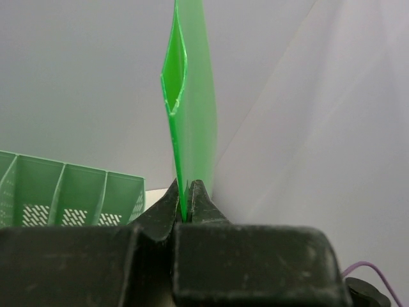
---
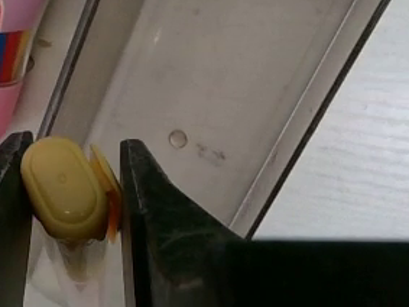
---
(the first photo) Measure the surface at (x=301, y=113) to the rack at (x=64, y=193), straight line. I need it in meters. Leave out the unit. 0.689
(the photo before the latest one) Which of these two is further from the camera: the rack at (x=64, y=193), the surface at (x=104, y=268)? rack at (x=64, y=193)
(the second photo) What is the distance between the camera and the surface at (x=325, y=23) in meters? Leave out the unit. 0.224
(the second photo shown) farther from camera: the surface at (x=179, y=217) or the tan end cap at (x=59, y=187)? tan end cap at (x=59, y=187)
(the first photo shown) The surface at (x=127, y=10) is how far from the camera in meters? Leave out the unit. 0.491
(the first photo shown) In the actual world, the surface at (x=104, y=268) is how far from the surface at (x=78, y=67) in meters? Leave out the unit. 0.571
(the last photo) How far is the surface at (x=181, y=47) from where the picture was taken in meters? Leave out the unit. 0.237
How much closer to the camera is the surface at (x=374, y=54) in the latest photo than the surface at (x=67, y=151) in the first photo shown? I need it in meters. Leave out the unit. 0.409
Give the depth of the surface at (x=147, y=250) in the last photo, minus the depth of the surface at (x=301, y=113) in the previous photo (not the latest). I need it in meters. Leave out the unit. -0.702
